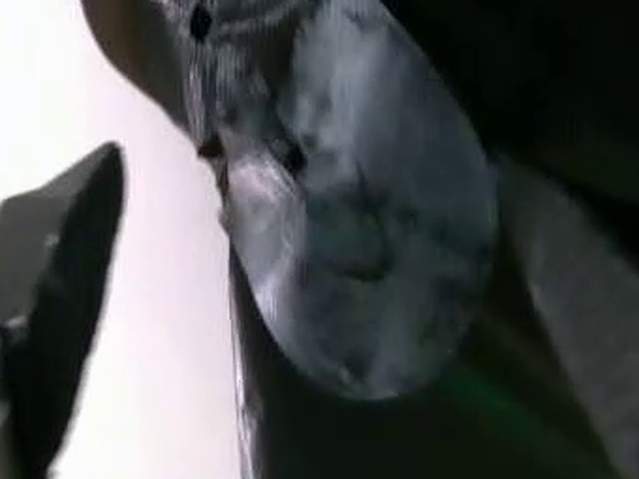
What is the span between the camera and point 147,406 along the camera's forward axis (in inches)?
11.47

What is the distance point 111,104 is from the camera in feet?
0.725

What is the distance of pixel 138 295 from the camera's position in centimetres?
25.9

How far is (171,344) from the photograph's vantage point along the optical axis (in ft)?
0.870

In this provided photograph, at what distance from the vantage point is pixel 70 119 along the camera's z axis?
0.766 feet

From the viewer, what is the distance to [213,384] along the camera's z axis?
0.869 feet

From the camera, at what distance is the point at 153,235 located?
241mm

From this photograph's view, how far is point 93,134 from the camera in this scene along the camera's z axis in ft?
0.760
